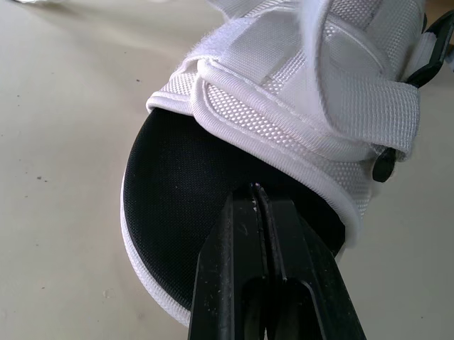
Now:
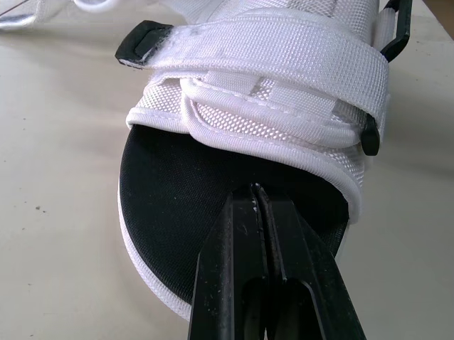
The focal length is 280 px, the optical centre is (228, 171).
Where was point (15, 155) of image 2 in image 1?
[13, 126]
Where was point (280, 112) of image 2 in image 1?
moved
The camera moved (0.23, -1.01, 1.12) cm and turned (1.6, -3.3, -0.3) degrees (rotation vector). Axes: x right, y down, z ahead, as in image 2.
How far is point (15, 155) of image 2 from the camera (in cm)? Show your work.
Match in image 1: (13, 126)
Lens distortion: small
Corrected for the turn = (13, 126) rotated by (-1.6, 3.3, 0.3) degrees = (39, 135)
Parallax in x = 39 − 15 = 24 px
Pixels from centre = 39 − 228 = -189 px
Depth = (focal length × move right − pixels from centre × move ahead) ÷ parallax = (280 × 0.23 − (-189) × 1.12) ÷ 24 = (64.4 − (-211.68)) ÷ 24 = 276.08 ÷ 24 = 11.5 cm
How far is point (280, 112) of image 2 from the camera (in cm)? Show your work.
Match in image 1: it moved, so can't triangulate
Depth by eye ≈ 8.0 cm
